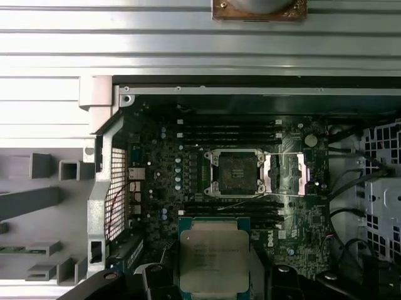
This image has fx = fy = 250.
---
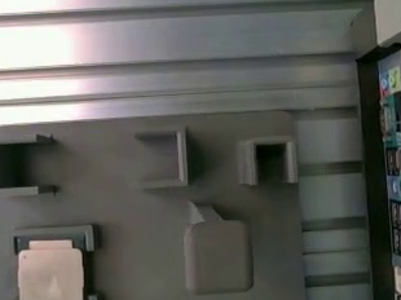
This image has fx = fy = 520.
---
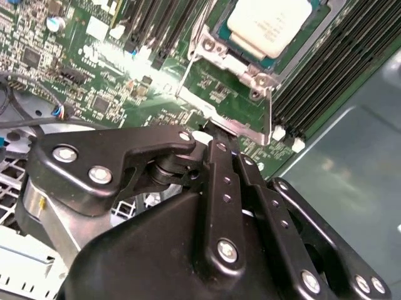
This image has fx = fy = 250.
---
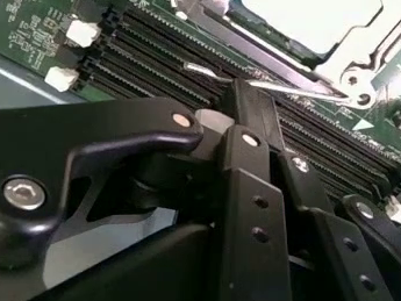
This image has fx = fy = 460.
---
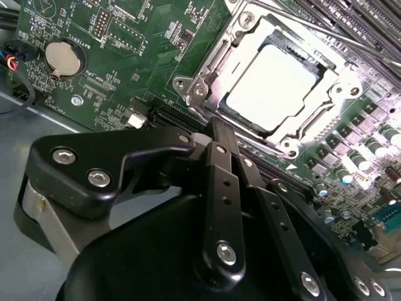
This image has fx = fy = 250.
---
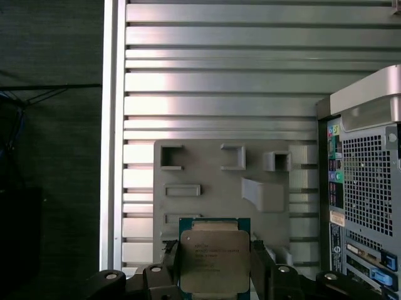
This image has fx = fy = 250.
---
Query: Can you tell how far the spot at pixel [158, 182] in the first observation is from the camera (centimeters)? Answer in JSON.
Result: {"result_cm": 38.1}
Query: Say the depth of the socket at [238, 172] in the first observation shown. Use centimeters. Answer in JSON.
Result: {"result_cm": 38.2}
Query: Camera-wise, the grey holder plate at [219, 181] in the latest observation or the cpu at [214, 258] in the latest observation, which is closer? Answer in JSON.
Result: {"result": "cpu"}
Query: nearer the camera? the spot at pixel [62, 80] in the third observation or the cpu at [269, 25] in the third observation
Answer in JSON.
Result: {"result": "cpu at [269, 25] in the third observation"}
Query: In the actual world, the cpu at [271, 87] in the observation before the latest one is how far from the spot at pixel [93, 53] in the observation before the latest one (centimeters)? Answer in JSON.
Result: {"result_cm": 10.8}
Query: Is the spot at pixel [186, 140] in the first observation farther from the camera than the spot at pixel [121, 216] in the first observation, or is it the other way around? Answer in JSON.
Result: {"result": "spot at pixel [186, 140] in the first observation"}
